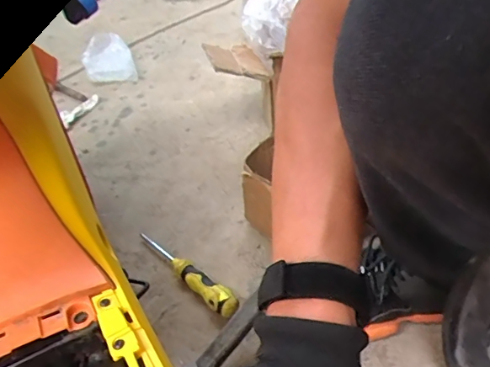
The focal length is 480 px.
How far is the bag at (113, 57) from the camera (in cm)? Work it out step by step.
Edges: (81, 61), (134, 61)
Real size parallel to the image plane: about 12.6 cm
Apparent size = 134 - 81 = 53 px
Depth = focal length * real size / apparent size = 480 * 12.6 / 53 = 114.1 cm
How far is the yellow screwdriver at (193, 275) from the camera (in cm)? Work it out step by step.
Edges: (141, 233), (229, 317)
Real size parallel to the image plane: about 16.2 cm
Apparent size = sqrt((229 - 141)^2 + (317 - 233)^2) = 122 px
Depth = focal length * real size / apparent size = 480 * 16.2 / 122 = 63.7 cm
